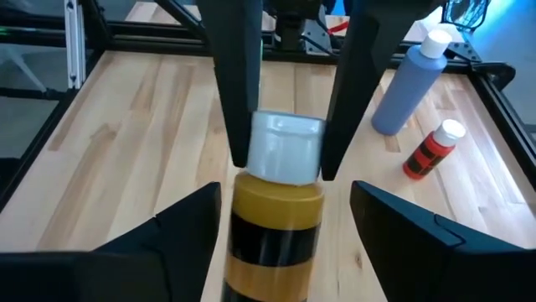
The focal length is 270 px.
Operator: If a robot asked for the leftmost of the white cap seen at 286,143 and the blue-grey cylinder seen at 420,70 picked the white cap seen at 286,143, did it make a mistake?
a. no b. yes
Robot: a
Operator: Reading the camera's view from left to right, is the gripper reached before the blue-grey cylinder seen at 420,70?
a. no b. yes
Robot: b
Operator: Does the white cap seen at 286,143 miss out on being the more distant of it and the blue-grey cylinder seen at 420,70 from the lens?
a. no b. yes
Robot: b
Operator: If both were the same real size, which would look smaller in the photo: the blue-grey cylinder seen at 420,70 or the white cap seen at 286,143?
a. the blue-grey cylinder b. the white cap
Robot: a
